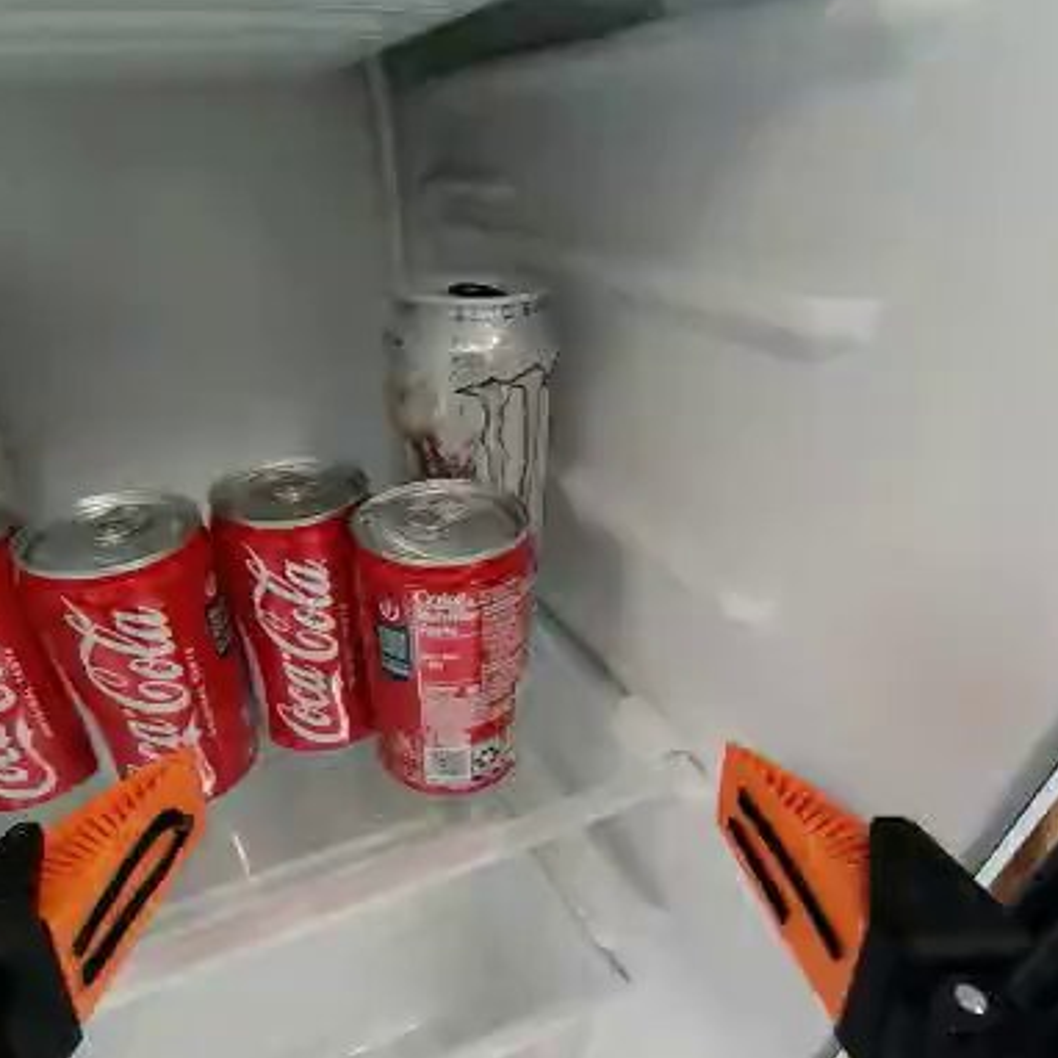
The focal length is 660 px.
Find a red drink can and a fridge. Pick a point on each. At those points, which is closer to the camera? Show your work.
Red drink can: pixel (441, 544), depth: about 19.7 cm
Fridge: pixel (909, 225), depth: about 14.1 cm
Depths: 14.1 < 19.7
Closer: fridge
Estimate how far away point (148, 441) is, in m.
0.366
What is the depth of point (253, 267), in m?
0.346
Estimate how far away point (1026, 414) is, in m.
0.131
